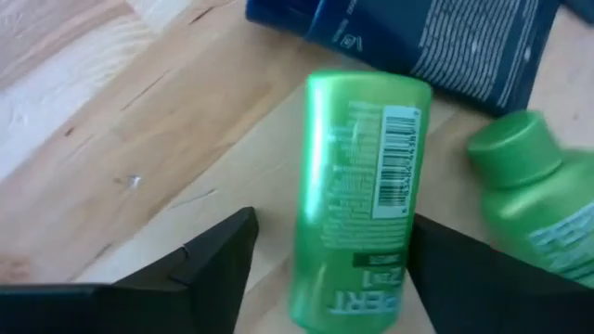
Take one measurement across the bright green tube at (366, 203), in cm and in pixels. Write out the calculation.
Physical size ≈ 3.0 cm
Endpoints: (300, 199), (414, 207)
Size in pixels = √((414 - 300)² + (207 - 199)²) = 114 px
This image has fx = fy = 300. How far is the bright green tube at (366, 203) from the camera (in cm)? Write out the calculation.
Distance = focal length · physical size / size in pixels = 300 · 3.0 / 114 = 7.9 cm
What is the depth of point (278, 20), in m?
0.078
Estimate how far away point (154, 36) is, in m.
0.089
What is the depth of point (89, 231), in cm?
9.8
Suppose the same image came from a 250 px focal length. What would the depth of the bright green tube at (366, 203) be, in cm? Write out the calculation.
Distance = focal length · physical size / size in pixels = 250 · 3.0 / 114 = 6.6 cm
